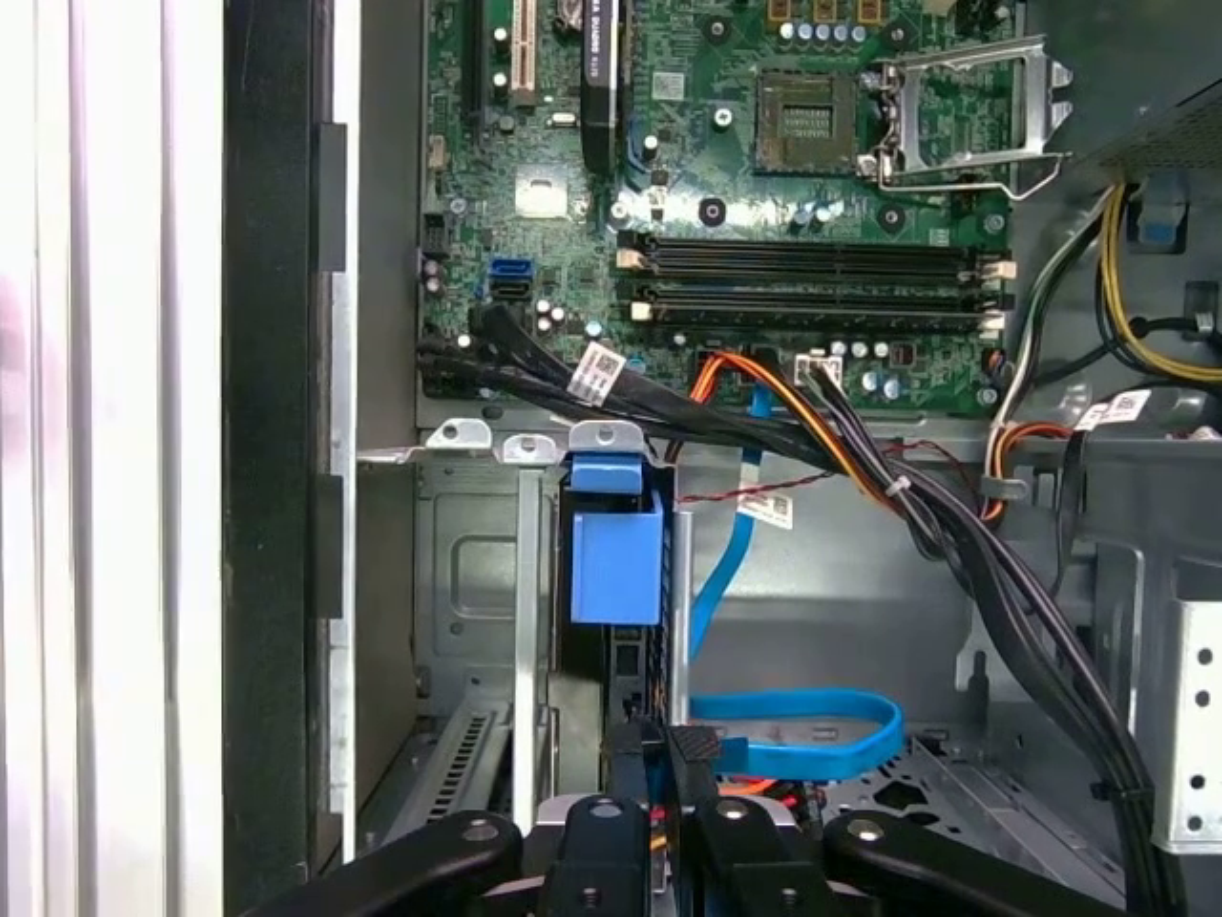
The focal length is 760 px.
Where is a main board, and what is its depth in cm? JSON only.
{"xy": [646, 180], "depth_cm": 31.5}
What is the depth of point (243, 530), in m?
0.16
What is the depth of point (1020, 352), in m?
0.31
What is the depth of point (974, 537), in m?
0.25
